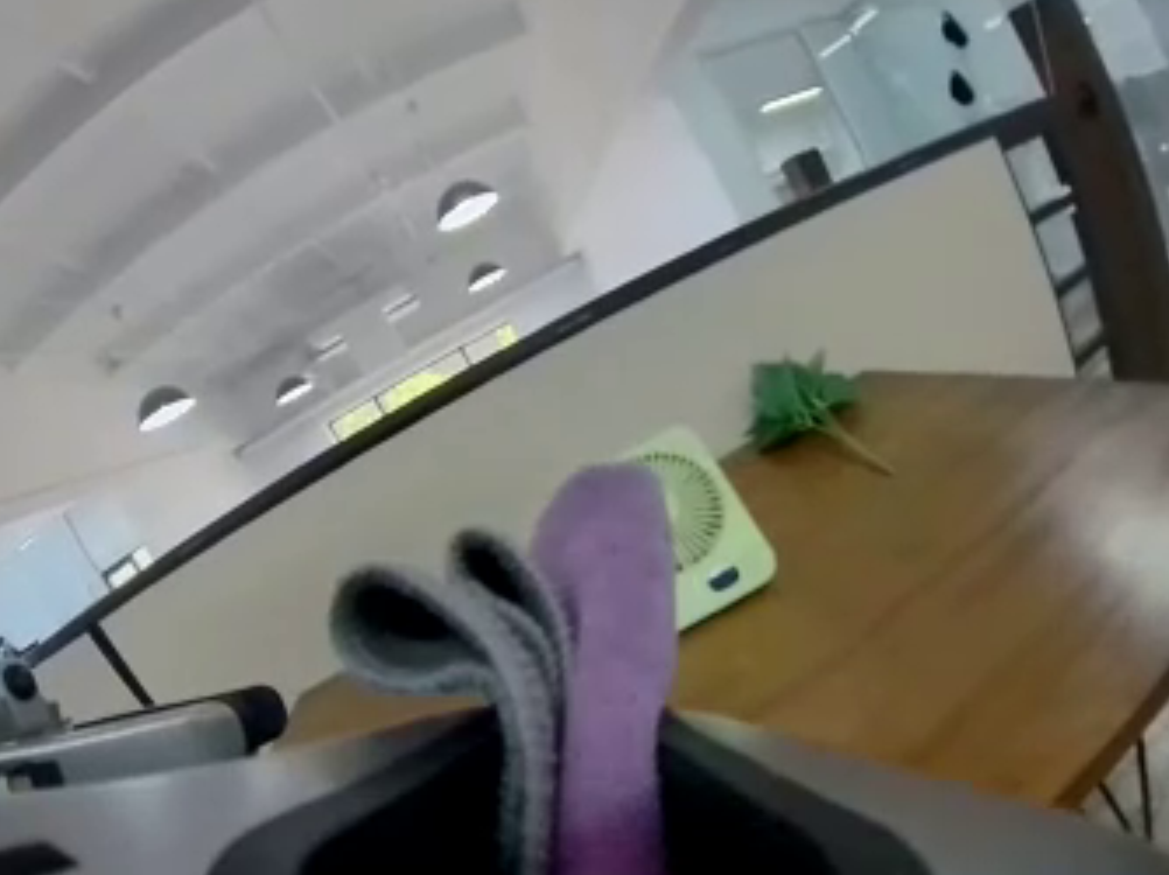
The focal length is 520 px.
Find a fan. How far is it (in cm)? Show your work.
Location: (726, 558)
Opposite edges: (645, 441), (733, 601)
Span in the image = √((733 - 645)² + (601 - 441)²) = 183 px
Actual span ≈ 15.9 cm
Distance = focal length × actual span / span in the image = 520 × 15.9 / 183 = 45.2 cm
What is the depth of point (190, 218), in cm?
341.4
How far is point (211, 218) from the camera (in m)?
3.56
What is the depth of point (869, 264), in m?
0.75
